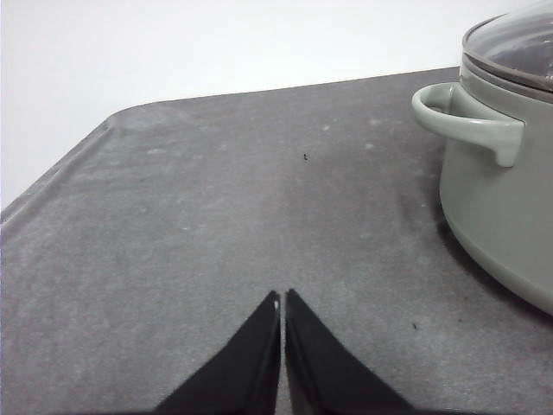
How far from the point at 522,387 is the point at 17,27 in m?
0.860

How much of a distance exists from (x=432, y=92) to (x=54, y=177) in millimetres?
476

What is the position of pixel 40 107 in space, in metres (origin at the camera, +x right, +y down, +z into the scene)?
(-0.473, -0.190, 0.754)

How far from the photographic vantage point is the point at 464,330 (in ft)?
0.805

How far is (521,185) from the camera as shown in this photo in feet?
0.679

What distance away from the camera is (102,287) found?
1.056ft

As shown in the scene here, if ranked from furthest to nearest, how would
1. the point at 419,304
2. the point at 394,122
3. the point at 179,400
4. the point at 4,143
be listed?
the point at 4,143
the point at 394,122
the point at 419,304
the point at 179,400

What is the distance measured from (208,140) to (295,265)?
0.308 metres

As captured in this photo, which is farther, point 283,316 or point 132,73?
point 132,73

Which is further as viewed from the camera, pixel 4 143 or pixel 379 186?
pixel 4 143

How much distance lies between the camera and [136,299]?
1.001ft

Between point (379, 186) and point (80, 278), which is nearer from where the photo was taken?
point (80, 278)

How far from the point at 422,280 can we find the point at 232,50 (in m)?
0.562

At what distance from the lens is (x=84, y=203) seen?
1.465 ft

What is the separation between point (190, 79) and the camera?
0.725 meters

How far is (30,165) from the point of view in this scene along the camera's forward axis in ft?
2.562

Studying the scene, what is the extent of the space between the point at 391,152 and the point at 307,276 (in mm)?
220

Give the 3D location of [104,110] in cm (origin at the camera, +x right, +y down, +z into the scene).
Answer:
(-35.0, -18.5, 75.7)

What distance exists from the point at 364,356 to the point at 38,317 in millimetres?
245

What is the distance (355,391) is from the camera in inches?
2.91

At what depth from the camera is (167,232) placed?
14.87 inches

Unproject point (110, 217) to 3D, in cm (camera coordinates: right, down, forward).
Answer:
(-18.6, 1.1, 41.3)

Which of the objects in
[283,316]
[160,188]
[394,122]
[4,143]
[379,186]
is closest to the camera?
[283,316]
